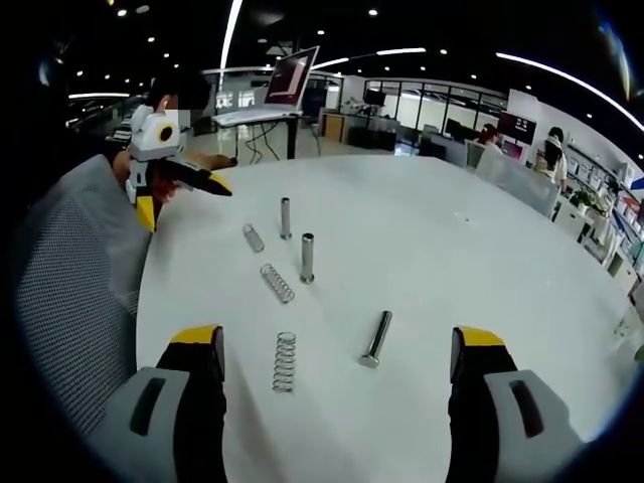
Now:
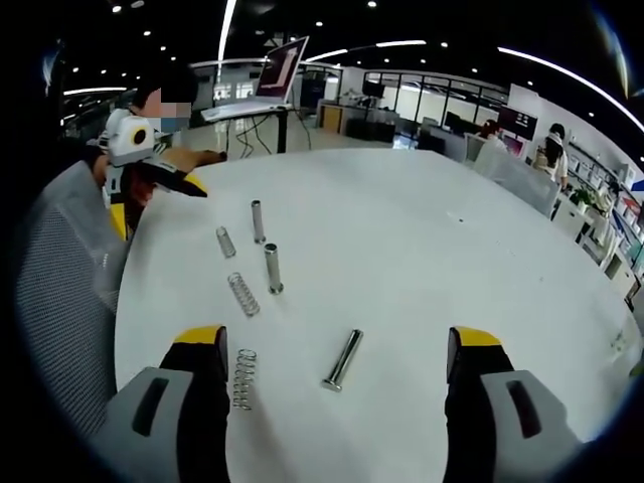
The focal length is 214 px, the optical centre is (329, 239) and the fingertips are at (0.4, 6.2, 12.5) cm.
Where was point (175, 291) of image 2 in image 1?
[204, 283]
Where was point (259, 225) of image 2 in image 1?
[286, 222]
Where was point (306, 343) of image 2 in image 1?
[340, 325]
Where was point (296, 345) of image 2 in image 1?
[331, 327]
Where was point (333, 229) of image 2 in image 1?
[353, 227]
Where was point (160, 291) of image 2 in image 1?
[184, 285]
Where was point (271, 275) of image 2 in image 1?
[304, 264]
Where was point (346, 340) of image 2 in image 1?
[377, 320]
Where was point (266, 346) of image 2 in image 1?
[302, 330]
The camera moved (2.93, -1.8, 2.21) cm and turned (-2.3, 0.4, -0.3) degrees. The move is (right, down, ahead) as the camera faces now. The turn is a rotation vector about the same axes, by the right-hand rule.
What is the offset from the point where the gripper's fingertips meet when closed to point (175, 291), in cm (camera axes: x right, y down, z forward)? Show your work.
Match in image 1: (204, 283)
Lens distortion: too large to triangulate
Depth ~ 19.2 cm
Right of the camera ~ -17.5 cm
Down from the camera ~ 6.0 cm
Offset = (right, down, depth) - fingertips = (-17.5, 6.0, 19.2) - (0.4, 6.2, 12.5) = (-17.9, -0.2, 6.7) cm
Between the fingers? no
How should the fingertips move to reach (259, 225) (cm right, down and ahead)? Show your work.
Match in image 1: (286, 222)
Lens distortion: too large to triangulate
Depth ~ 25.8 cm
Right of the camera ~ -8.8 cm
Down from the camera ~ -1.7 cm
Offset = (right, down, depth) - fingertips = (-8.8, -1.7, 25.8) - (0.4, 6.2, 12.5) = (-9.2, -7.9, 13.3) cm
Between the fingers? no
